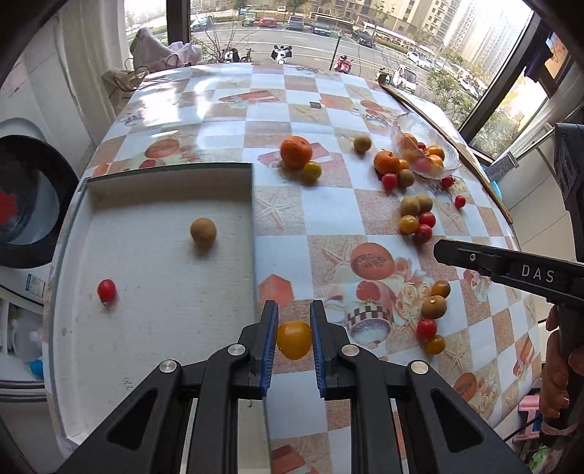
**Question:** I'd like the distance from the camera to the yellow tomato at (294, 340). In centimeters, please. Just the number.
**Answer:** 10.8

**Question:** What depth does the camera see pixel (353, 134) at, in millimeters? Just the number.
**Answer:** 310

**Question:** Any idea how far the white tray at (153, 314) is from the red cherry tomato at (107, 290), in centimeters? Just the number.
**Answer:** 5.2

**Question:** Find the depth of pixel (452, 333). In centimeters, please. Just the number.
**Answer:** 20.2

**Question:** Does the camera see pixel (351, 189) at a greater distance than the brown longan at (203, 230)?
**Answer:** yes

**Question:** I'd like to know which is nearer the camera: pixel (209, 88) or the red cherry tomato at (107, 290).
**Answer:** red cherry tomato at (107, 290)

